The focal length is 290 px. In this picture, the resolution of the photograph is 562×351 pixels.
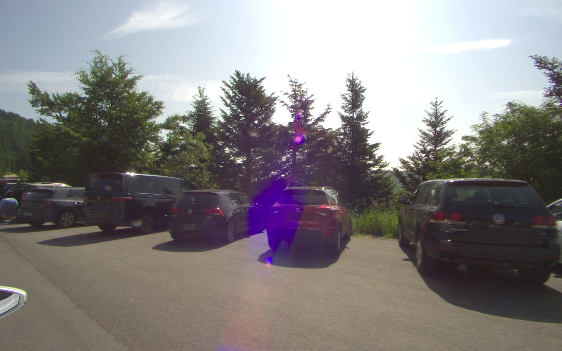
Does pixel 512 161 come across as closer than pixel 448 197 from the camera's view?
No

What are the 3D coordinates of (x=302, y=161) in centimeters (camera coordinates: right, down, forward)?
(128, -111, 1751)

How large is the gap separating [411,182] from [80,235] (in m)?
16.9

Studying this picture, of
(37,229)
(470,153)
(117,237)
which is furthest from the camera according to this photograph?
(470,153)

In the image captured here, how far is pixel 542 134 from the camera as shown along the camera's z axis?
33.1 feet

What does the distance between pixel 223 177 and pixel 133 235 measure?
7523 mm

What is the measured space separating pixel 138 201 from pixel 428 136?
16.3m

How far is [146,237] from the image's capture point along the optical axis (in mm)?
8506

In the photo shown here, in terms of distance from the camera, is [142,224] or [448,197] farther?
[142,224]

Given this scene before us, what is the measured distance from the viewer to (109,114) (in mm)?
17033

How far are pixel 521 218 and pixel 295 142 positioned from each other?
43.6 feet

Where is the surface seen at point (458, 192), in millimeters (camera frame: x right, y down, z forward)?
(2885, 188, 4678)

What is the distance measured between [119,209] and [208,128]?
15.2 m

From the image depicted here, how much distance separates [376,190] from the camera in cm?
1741

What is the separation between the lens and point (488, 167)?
11.4 meters

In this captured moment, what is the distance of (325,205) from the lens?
6359mm

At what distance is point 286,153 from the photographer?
16173 mm

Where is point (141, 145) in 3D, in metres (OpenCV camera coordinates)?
(-8.85, -2.16, 18.18)

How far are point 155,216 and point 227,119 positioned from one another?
740 cm

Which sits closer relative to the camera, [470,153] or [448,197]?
[448,197]

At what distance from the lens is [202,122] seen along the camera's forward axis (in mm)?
22281

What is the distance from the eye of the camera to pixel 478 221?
4.38 metres

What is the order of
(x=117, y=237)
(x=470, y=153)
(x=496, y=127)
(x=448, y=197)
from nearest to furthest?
(x=448, y=197) < (x=117, y=237) < (x=496, y=127) < (x=470, y=153)
